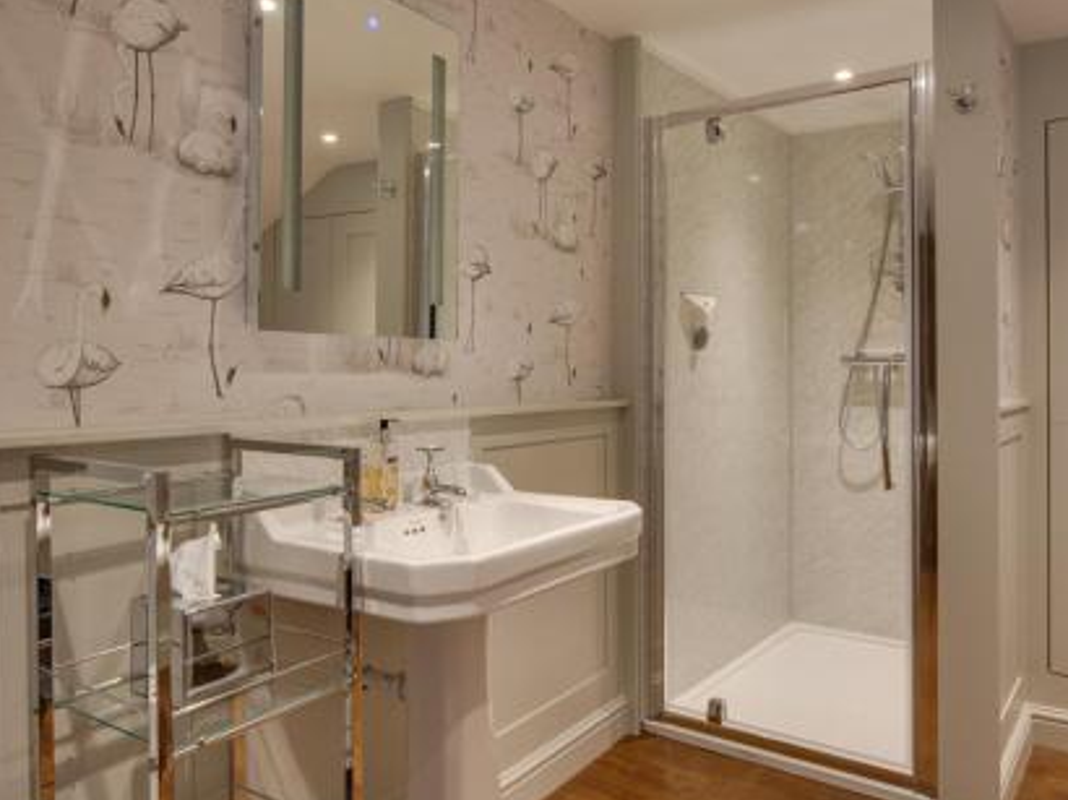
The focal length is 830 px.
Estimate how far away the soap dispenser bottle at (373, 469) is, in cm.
183.1
